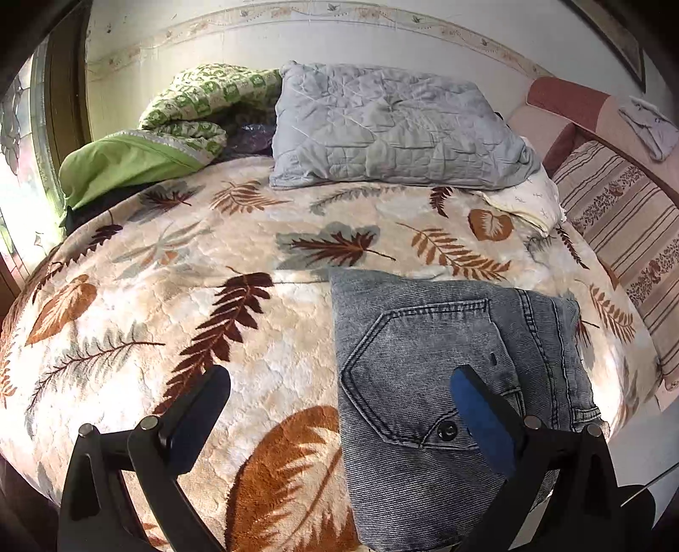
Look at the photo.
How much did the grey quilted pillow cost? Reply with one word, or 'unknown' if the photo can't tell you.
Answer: Unknown
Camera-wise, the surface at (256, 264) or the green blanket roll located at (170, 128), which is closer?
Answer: The surface at (256, 264).
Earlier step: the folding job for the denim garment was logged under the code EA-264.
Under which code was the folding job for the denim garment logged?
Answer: It was logged under the code EA-264.
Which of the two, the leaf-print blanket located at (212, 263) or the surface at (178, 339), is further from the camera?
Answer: The leaf-print blanket located at (212, 263).
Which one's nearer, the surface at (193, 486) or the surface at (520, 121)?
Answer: The surface at (193, 486).
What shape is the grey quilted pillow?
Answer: It is roughly rectangular.
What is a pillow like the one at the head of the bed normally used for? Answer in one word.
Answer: Sleeping
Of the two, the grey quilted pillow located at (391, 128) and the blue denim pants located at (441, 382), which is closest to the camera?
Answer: The blue denim pants.
